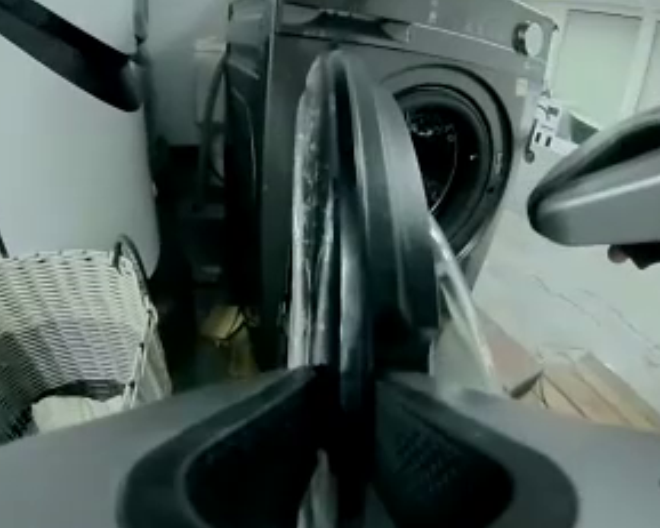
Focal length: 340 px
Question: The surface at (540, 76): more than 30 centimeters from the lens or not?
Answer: Yes.

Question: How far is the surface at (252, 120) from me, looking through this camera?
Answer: Approx. 51.4 centimeters.

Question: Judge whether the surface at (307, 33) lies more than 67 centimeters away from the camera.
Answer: No.

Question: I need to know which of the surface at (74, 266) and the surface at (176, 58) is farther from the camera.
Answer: The surface at (176, 58).

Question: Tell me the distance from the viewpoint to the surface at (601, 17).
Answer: Approx. 356.9 centimeters.

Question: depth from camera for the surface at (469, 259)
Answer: Approx. 84.1 centimeters.

